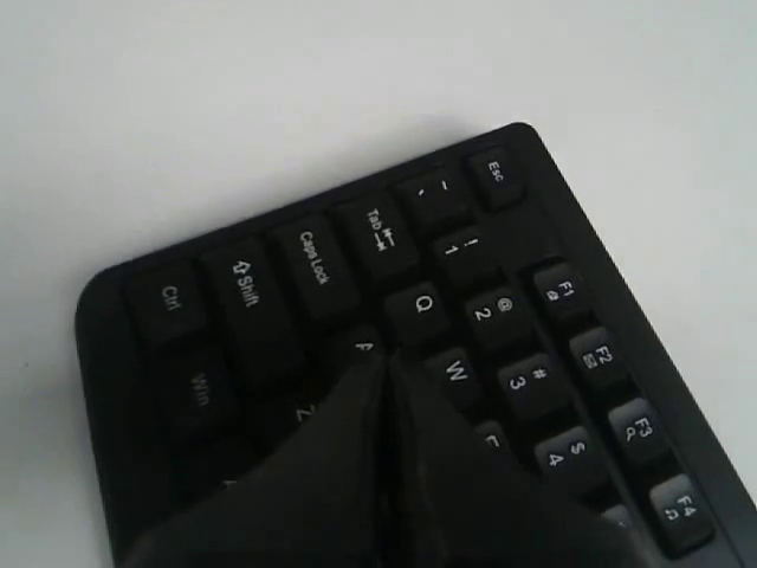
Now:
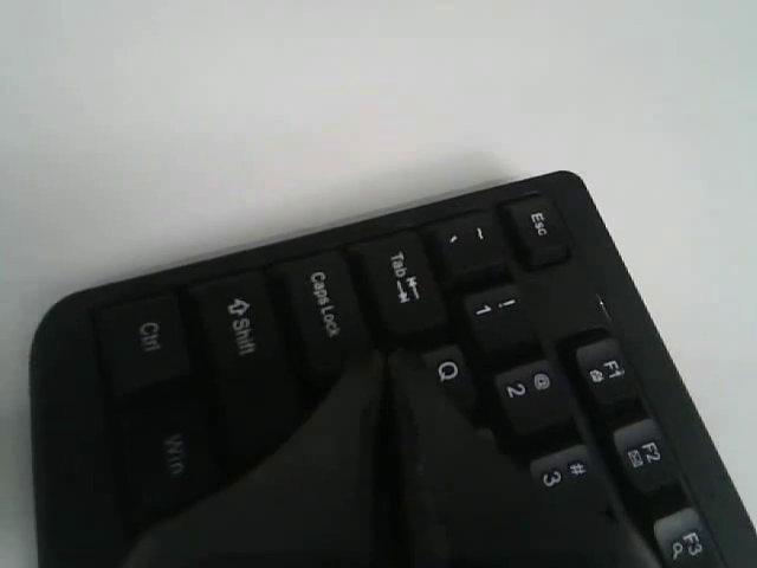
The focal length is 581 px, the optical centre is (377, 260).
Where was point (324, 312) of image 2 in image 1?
[314, 265]
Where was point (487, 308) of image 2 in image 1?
[455, 248]
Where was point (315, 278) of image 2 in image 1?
[304, 237]
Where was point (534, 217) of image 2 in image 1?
[490, 165]
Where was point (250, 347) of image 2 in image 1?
[254, 299]
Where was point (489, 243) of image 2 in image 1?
[453, 192]
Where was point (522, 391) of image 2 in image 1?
[488, 314]
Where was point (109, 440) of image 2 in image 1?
[147, 384]
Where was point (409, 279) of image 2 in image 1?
[385, 231]
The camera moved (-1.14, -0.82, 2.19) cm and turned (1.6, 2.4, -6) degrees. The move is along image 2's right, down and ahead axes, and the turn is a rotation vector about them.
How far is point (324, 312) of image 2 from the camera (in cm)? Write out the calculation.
Match in image 1: (314, 265)
Lens distortion: small
Corrected for the turn = (314, 265) rotated by (-1.6, -2.4, 6) degrees = (288, 273)
Disparity in y = 273 - 312 = -39 px
Pixels from centre = 273 - 260 = 13 px
Depth = (focal length × move down - pixels from centre × move ahead) / disparity = (581 × (-0.82) - 13 × 2.19) / (-39) = (-476.42 - 28.47) / (-39) = -504.89 / (-39) = 12.9 cm
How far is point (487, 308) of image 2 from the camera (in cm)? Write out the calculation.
Match in image 1: (455, 248)
Lens distortion: small
Corrected for the turn = (455, 248) rotated by (-1.6, -2.4, 6) degrees = (430, 271)
Disparity in x = 430 - 487 = -57 px
Pixels from centre = 430 - 377 = 53 px
Depth = (focal length × move right - pixels from centre × move ahead) / disparity = (581 × (-1.14) - 53 × 2.19) / (-57) = (-662.34 - 116.07) / (-57) = -778.41 / (-57) = 13.7 cm
